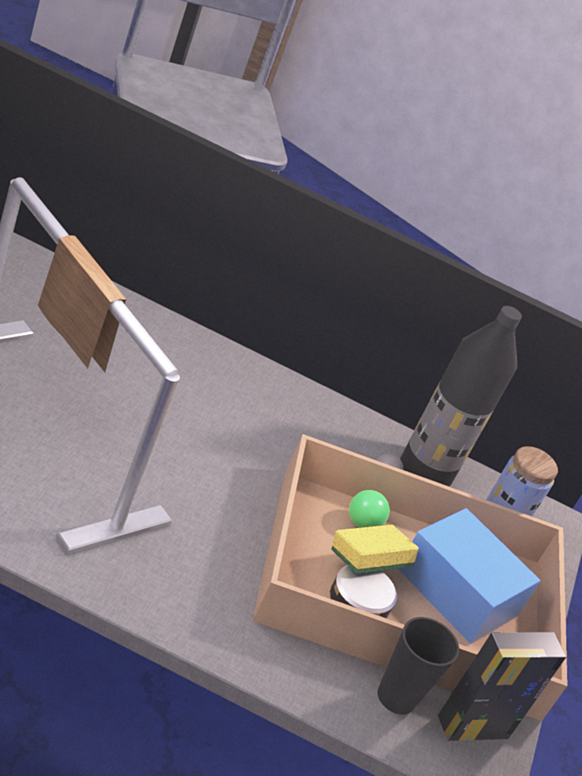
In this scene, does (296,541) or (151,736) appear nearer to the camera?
(296,541)

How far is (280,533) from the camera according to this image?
182.3cm

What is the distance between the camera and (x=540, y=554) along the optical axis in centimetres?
204.3

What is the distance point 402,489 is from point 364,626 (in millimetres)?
295

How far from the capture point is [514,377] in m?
2.344

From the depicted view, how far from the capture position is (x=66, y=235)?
1786 mm

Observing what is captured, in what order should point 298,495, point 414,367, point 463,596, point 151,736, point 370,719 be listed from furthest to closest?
1. point 151,736
2. point 414,367
3. point 298,495
4. point 463,596
5. point 370,719

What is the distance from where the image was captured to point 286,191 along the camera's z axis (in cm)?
229.6

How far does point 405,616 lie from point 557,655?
0.860ft

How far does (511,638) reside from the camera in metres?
1.672

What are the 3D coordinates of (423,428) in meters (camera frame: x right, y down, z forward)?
(0.195, 0.060, 2.067)

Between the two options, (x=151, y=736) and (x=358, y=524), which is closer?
(x=358, y=524)

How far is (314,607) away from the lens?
5.763ft

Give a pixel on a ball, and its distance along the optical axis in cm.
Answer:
(369, 509), 194.5 cm

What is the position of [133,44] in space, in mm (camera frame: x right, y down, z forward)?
(-422, -922, 3765)

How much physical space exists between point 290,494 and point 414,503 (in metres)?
0.230

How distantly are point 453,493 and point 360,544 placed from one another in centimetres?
20.5

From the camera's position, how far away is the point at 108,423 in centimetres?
197.7
